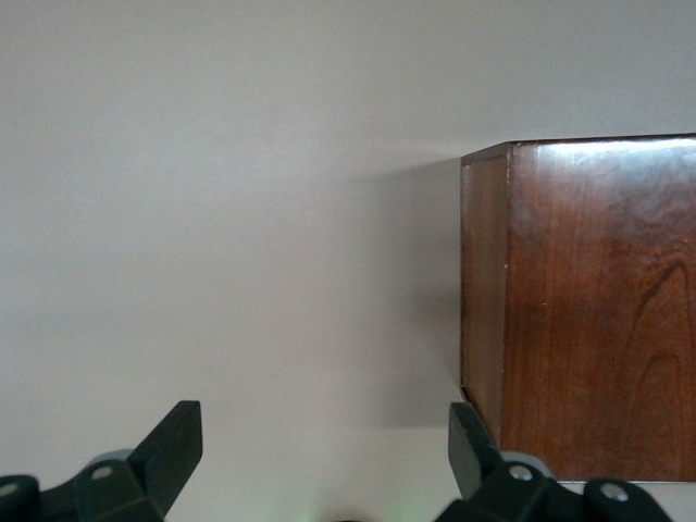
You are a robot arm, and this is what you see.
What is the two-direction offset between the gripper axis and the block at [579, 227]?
21.8 centimetres right, 7.7 centimetres up
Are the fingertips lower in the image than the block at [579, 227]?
yes
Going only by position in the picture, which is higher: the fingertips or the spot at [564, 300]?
the spot at [564, 300]
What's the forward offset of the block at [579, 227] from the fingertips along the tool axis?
22.7 centimetres
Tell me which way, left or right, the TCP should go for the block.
right
